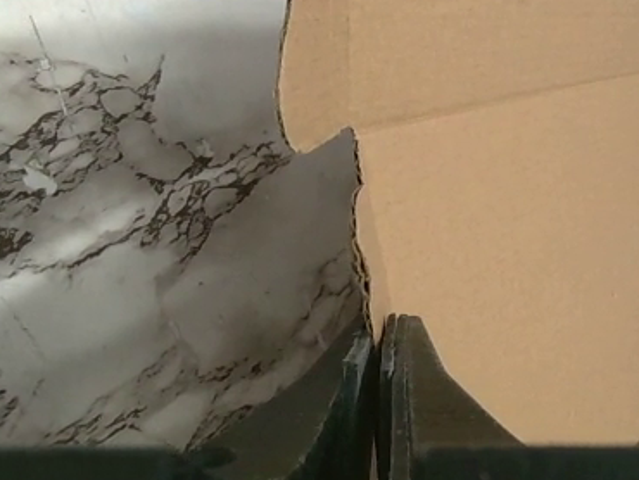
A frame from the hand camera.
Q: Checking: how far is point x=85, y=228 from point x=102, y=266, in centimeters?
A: 1.2 centimeters
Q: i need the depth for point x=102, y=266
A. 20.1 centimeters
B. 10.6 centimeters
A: A.
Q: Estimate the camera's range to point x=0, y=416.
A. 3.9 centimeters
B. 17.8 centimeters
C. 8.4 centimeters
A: B.
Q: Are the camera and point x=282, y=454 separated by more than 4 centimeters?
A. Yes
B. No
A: A.
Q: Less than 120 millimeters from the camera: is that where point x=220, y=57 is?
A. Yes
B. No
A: B.
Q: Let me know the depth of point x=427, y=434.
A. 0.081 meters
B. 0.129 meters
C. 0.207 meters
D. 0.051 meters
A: A.
